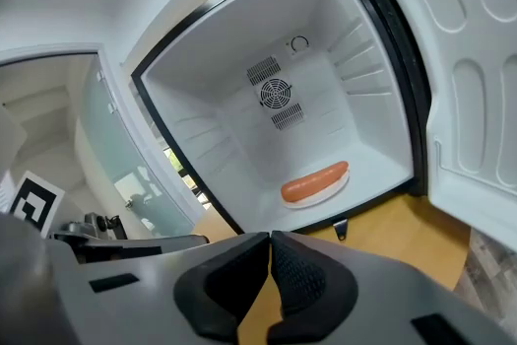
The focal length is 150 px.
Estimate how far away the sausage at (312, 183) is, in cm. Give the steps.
Real span ≈ 16.3 cm
Opposite edges: (281, 196), (346, 170)
Span in the image = √((346 - 281)² + (196 - 170)²) = 70 px
Distance from the camera = focal length · real span / span in the image = 150 · 16.3 / 70 = 34.9 cm
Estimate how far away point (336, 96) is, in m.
0.376
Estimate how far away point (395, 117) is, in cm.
21.1
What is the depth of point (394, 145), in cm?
25.0
